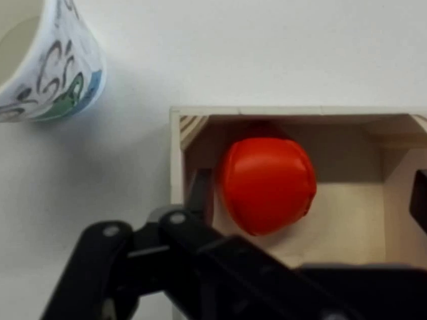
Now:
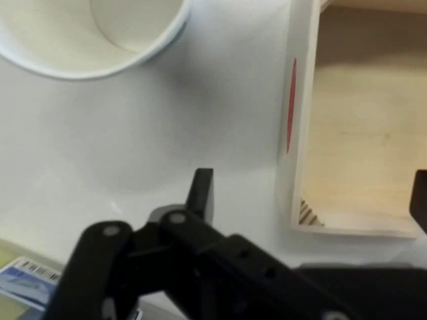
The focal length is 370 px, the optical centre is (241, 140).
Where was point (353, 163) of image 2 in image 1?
hidden
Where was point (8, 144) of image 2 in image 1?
out of view
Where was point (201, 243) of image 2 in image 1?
on the gripper
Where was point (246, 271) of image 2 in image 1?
on the gripper
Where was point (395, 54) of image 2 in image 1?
hidden
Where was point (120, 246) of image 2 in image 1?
on the gripper
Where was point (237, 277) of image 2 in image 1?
on the gripper
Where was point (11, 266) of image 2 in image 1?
out of view
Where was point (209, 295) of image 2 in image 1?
on the gripper
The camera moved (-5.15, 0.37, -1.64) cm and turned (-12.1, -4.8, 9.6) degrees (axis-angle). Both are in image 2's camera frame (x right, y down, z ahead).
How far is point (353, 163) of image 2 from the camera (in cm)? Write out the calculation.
Same point in image 1: hidden, so can't triangulate
Estimated depth ~ 25.5 cm
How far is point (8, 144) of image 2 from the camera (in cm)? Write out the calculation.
Same point in image 1: out of view, so can't triangulate
Estimated depth ~ 24.4 cm
